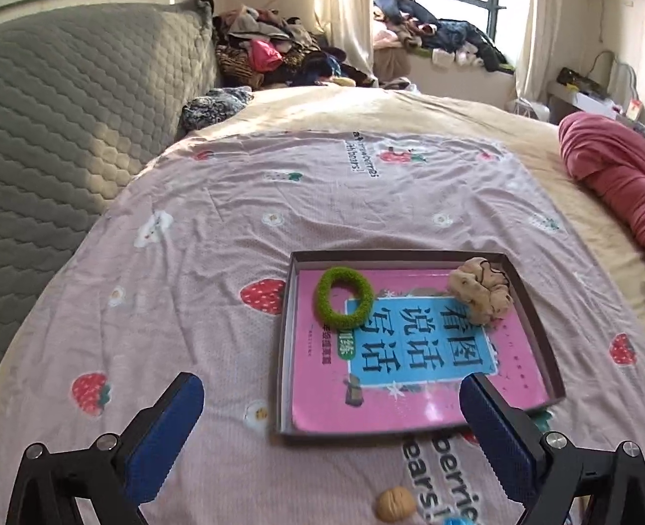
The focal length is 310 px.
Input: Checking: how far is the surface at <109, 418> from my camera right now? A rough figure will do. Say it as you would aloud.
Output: Two hundred forty-three millimetres
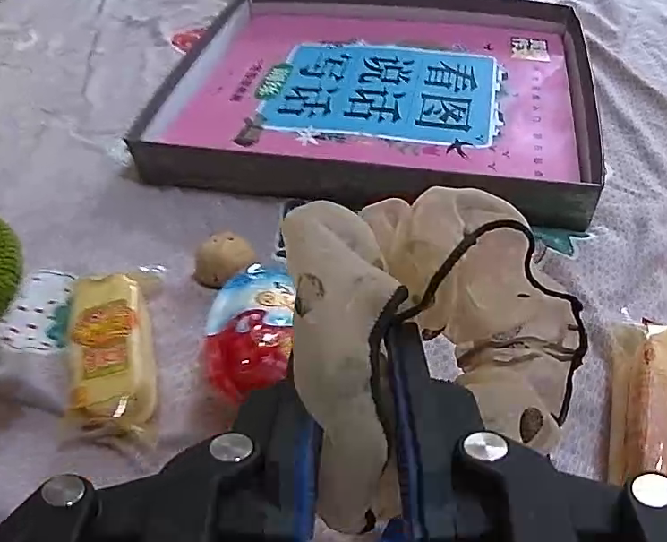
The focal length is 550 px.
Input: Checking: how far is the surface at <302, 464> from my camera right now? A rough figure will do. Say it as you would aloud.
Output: Eighty-three millimetres
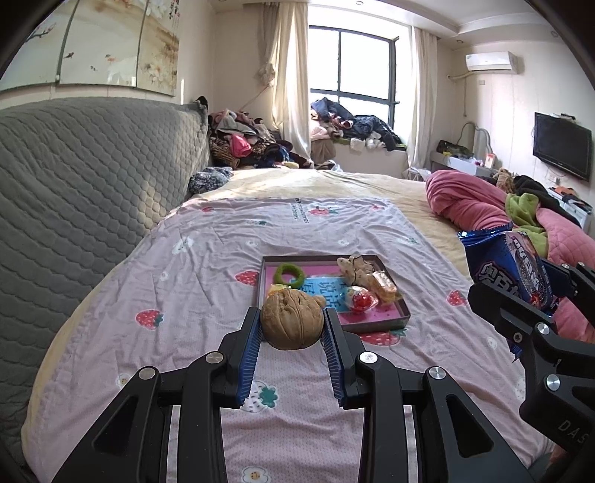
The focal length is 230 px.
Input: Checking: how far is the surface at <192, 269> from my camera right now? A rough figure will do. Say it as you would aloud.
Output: Five hundred sixty-four millimetres
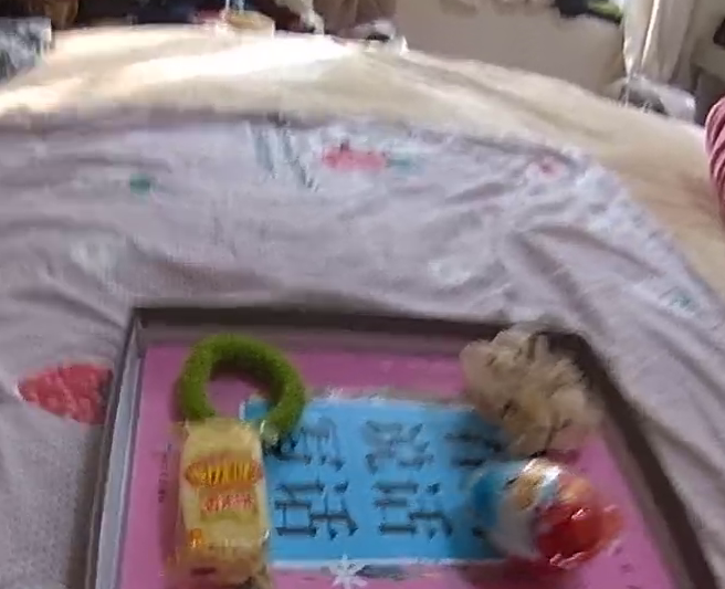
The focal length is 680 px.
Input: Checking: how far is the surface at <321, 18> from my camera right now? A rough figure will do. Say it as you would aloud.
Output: Two thousand four hundred seventy-two millimetres
